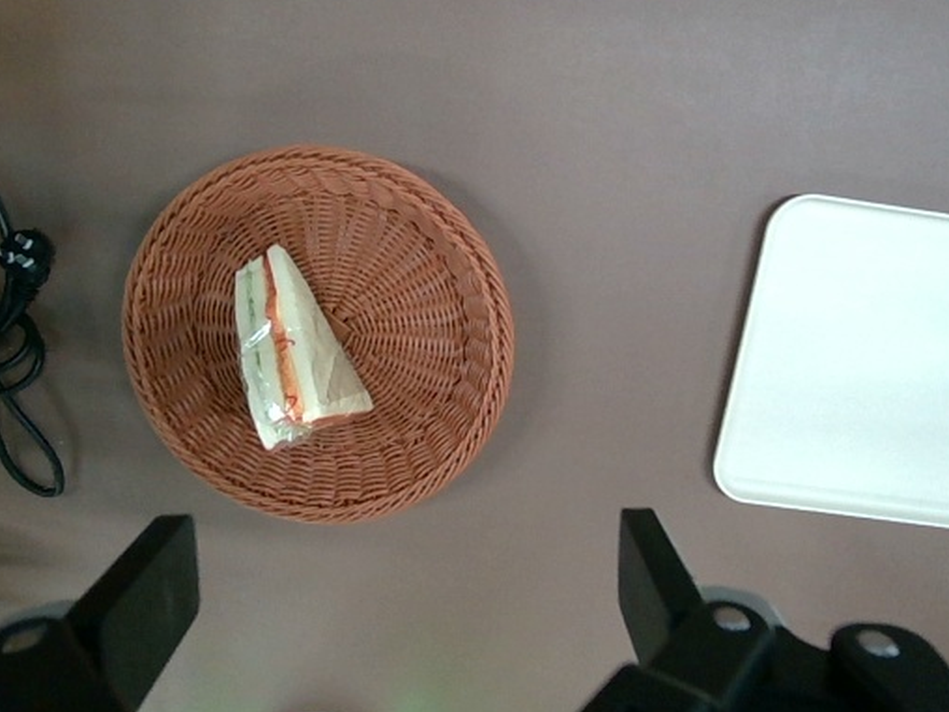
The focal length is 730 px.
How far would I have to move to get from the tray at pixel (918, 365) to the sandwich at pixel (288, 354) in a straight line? 0.501 m.
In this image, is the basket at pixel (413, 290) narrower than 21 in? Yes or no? Yes.
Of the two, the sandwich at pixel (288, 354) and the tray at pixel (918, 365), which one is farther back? The tray.
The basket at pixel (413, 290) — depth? 0.568 m.
